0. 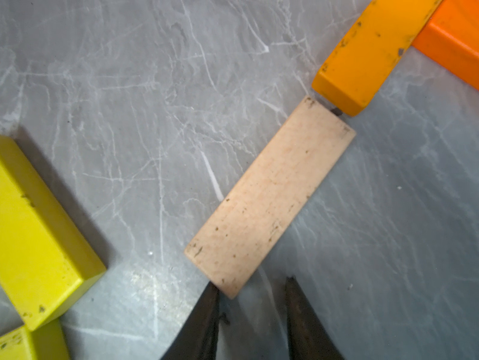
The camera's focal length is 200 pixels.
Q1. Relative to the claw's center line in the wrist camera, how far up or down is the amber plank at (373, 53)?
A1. up 0.094m

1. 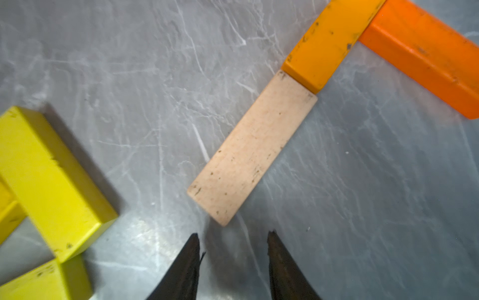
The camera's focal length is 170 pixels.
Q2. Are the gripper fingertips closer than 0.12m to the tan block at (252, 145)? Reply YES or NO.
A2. YES

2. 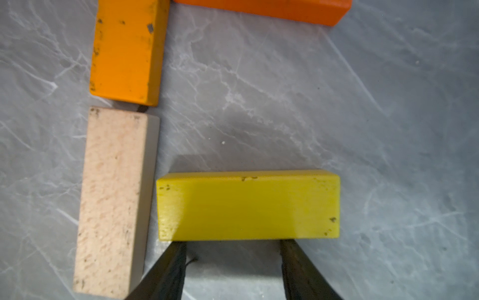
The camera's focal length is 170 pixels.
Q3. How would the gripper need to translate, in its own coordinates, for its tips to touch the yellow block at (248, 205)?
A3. right 0.006m, up 0.028m, back 0.002m

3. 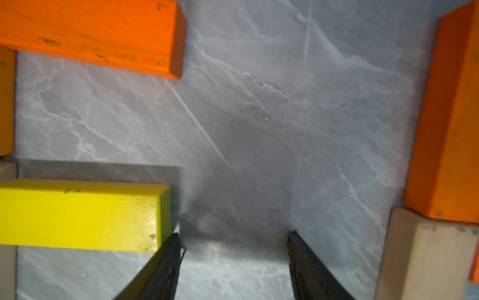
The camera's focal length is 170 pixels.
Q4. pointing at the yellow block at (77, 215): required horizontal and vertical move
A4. left 0.084m, up 0.017m

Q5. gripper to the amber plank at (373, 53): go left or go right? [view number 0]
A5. right

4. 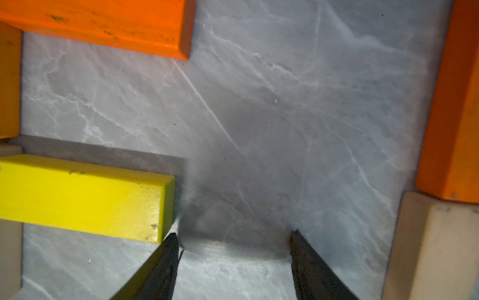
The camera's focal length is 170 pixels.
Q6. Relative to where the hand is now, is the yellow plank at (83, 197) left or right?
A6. left

